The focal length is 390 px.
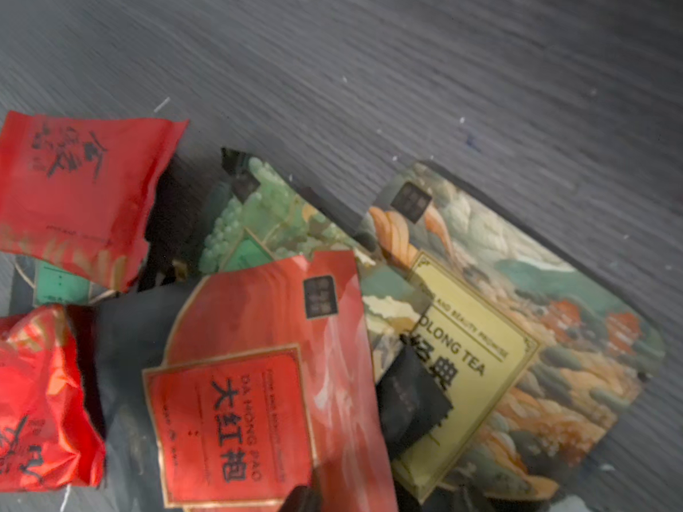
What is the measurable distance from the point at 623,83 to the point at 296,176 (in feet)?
0.30

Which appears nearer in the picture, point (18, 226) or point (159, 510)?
point (159, 510)

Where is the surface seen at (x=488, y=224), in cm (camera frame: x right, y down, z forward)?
(3.6, -0.7, 9.1)

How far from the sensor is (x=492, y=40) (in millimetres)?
103

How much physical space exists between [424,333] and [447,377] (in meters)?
0.01

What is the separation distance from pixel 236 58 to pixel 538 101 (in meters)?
0.10

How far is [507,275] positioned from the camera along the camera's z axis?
0.09m

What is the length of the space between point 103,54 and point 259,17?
7.8cm

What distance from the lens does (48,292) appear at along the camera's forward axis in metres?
0.15

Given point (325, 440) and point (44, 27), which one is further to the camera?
point (44, 27)

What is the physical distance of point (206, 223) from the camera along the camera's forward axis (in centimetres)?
12.5

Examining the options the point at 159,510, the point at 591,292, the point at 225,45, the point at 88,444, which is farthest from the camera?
the point at 225,45

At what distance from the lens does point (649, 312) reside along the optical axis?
7.6 cm

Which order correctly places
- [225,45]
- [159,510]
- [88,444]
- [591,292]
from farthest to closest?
[225,45]
[88,444]
[159,510]
[591,292]

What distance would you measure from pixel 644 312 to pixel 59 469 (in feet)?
0.55

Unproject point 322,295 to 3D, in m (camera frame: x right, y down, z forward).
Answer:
(-0.004, 0.009, 0.092)

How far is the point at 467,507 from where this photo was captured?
0.08 meters

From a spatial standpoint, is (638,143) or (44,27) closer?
(638,143)

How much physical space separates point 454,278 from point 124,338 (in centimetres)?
9.1

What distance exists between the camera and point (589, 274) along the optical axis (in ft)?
0.27

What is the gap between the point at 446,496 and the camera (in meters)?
0.09

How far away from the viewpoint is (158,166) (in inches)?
4.90

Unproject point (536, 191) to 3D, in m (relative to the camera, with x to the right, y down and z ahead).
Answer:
(0.049, -0.015, 0.092)
